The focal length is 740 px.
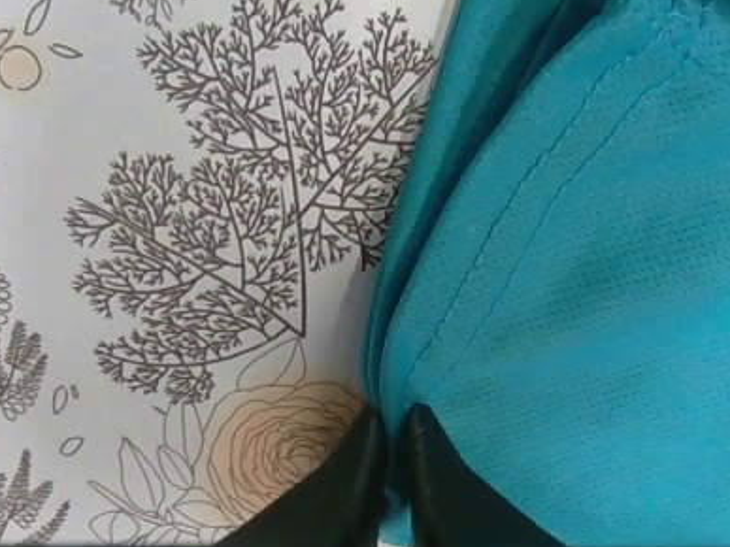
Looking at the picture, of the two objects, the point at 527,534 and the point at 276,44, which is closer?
the point at 527,534

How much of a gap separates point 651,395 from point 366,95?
0.268 ft

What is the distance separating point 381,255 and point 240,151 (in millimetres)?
32

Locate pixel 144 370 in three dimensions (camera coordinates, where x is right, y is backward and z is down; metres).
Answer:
(-0.043, -0.146, 0.019)

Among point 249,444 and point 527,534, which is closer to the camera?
point 527,534

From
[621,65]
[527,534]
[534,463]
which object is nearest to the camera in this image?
[527,534]

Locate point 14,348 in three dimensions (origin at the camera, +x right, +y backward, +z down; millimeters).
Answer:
(-67, -143, 14)

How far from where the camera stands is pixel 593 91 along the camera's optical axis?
0.131 meters

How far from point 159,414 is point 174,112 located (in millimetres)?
59

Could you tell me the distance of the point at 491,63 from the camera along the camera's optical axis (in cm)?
13.2

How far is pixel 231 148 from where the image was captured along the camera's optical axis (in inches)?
5.34

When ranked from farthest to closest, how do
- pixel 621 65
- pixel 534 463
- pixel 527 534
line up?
pixel 534 463
pixel 621 65
pixel 527 534

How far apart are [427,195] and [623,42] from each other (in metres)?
0.043

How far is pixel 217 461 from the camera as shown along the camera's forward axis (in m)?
0.152

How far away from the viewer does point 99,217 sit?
0.138m

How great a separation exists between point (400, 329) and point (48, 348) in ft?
0.222

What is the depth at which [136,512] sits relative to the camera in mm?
154

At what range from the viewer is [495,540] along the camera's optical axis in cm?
7.9

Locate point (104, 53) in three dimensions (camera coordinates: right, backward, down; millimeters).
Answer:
(-44, -130, -37)

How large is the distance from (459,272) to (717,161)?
5.1 cm

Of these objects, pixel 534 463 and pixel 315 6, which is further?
pixel 534 463

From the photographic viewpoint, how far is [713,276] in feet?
0.452

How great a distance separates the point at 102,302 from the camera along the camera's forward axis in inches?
5.58
